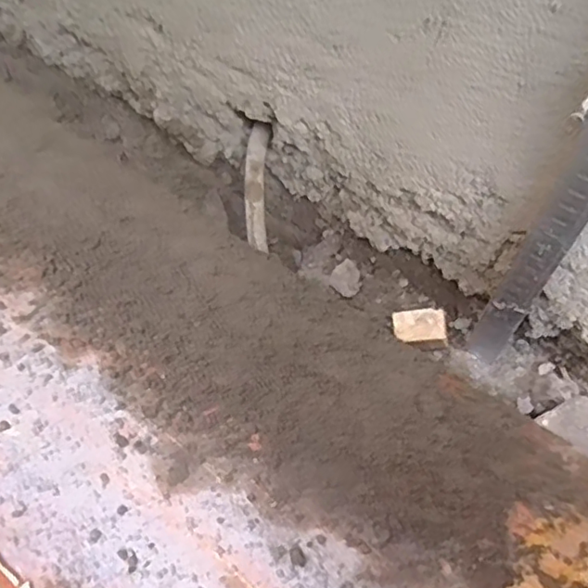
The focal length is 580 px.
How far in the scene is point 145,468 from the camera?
0.434 m

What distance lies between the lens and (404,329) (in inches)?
24.91

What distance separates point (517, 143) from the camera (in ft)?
1.427

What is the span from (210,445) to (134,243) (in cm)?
24.7

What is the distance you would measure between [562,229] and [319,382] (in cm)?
23.5

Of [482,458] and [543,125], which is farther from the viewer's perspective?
[482,458]

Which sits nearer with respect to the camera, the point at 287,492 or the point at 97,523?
the point at 97,523

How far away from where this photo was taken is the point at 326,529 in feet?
1.386

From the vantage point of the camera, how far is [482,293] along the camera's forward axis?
0.594 metres

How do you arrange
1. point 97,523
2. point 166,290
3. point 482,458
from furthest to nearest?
point 166,290 > point 482,458 > point 97,523

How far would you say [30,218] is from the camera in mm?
621

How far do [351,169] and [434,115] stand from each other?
12.2cm

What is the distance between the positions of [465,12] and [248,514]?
384mm

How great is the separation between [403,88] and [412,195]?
11.5cm

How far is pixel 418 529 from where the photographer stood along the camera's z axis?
0.427 m

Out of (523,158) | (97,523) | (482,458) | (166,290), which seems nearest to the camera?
(97,523)

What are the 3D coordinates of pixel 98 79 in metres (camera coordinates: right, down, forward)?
(-0.258, -0.283, 0.761)

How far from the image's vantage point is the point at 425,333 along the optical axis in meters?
0.624

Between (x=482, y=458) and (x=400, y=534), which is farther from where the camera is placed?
(x=482, y=458)

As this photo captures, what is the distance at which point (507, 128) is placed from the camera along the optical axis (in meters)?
0.432

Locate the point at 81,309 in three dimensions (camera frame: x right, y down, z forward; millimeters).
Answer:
(-201, 14, 544)

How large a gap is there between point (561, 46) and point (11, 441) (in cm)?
47.1

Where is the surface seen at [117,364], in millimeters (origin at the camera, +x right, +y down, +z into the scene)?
(-154, 62, 503)
